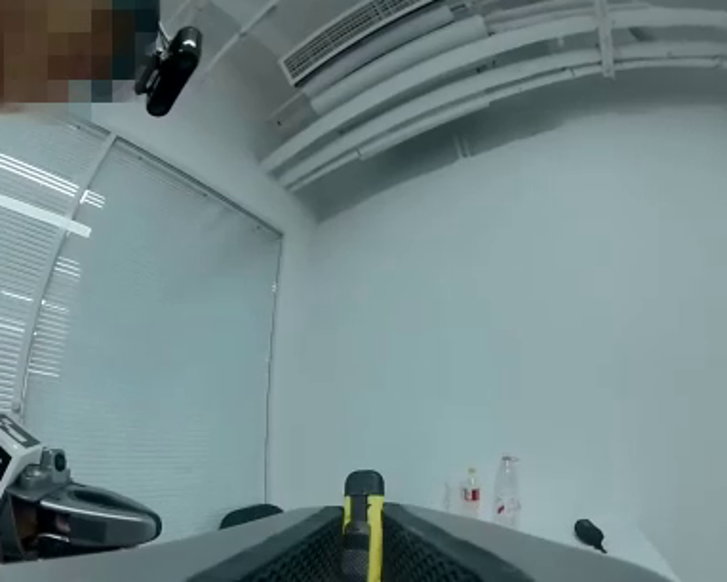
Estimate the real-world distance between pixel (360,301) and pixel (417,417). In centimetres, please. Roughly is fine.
75 cm.

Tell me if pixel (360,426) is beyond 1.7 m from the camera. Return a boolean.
False

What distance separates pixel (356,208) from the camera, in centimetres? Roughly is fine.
202 cm.

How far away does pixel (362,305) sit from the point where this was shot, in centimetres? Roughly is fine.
167 cm.

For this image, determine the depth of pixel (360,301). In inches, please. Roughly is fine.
66 in.

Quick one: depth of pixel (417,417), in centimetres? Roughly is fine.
123 cm.

